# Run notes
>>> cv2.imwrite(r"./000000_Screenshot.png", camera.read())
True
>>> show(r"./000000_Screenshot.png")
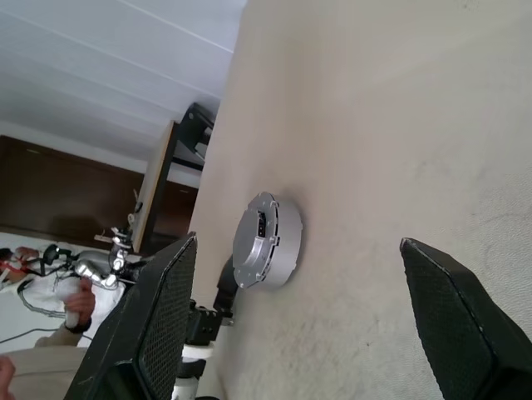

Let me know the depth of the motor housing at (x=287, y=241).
The camera is 30.5 centimetres from the motor housing at (x=287, y=241).
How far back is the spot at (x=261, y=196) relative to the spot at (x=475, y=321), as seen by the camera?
That's about 28.7 centimetres.
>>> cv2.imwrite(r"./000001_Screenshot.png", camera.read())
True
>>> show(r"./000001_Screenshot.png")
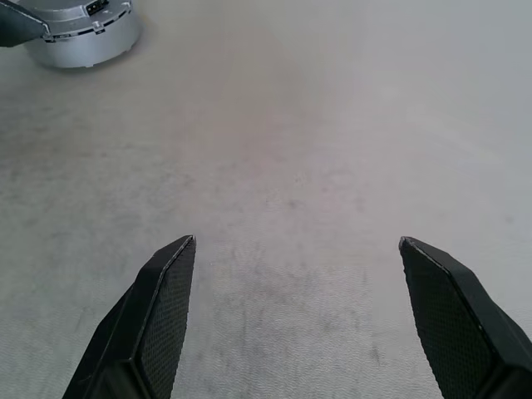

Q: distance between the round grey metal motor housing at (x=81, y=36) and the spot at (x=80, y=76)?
~3.8 centimetres
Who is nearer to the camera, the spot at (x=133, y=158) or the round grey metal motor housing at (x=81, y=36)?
Pretty sure it's the spot at (x=133, y=158).
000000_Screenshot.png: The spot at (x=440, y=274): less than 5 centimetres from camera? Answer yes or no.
No
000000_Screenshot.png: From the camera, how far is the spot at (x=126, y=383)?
Close to 6.0 centimetres.
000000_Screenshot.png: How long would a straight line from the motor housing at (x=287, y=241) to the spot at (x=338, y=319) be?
Just about 8.6 centimetres.
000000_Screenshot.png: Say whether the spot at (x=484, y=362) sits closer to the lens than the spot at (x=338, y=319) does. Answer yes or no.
Yes
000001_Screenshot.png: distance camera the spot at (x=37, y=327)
15.9 centimetres from the camera.
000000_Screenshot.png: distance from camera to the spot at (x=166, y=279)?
Maybe 7.8 centimetres.
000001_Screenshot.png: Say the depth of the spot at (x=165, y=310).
Depth: 7.6 centimetres.
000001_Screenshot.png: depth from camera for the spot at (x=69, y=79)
Roughly 28.5 centimetres from the viewpoint.
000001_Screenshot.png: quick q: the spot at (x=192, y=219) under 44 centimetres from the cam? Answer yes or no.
Yes
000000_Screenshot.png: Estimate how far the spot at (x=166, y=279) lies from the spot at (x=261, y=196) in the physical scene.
My estimate is 27.9 centimetres.
